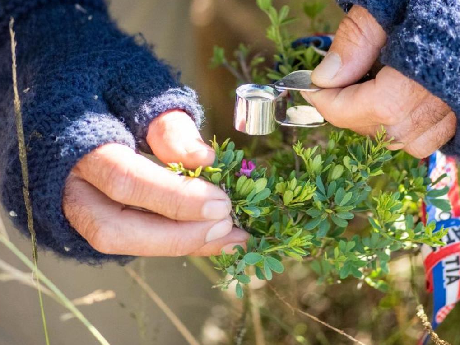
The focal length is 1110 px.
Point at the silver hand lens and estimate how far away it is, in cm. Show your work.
Pixel: (275, 105)
Endpoints: (233, 114), (320, 90)
Size in the image = sqrt((320 - 233)**2 + (114 - 90)**2) = 90 px
Physical size ~ 4.0 cm
Depth = focal length * physical size / size in the image = 1110 * 4.0 / 90 = 49.3 cm
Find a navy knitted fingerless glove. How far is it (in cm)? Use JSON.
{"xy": [63, 92], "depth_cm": 49.8}
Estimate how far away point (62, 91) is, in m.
0.498
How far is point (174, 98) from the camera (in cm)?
49.6
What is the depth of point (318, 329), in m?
0.704
